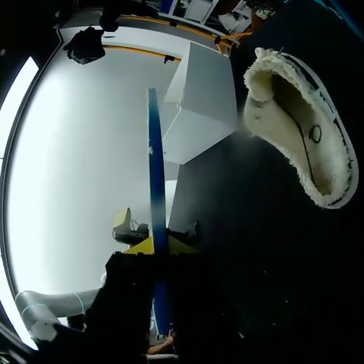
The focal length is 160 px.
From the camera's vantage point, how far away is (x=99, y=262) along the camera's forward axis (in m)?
1.279

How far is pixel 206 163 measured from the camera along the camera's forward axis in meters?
0.476

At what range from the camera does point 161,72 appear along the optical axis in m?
1.430

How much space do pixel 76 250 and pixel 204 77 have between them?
167.7 centimetres

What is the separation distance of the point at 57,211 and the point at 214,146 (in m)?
1.523

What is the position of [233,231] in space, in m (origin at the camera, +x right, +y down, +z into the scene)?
(0.103, 0.097, 0.294)

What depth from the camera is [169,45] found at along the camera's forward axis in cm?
134.8

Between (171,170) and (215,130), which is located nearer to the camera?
(215,130)

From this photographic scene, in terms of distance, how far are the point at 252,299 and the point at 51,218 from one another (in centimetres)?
169.1

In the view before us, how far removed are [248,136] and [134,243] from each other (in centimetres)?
30.1

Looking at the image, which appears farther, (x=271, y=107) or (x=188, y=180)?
(x=188, y=180)

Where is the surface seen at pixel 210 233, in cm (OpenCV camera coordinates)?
(7.1, 12.6, 37.3)

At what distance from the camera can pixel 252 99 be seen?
0.547ft

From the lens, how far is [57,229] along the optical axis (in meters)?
1.163

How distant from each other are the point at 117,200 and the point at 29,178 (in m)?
1.027

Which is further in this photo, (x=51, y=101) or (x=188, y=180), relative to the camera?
(x=51, y=101)

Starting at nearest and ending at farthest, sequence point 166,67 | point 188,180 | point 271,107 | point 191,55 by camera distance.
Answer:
1. point 271,107
2. point 191,55
3. point 188,180
4. point 166,67

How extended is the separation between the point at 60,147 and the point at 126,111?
29.65 inches

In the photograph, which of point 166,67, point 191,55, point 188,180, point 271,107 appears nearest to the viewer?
point 271,107

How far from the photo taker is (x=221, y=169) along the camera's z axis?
0.385 meters

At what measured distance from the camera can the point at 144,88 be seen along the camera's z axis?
1.405 m

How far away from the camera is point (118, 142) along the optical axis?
1.375 metres

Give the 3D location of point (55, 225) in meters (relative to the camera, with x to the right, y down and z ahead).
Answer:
(-1.226, 0.432, 1.158)
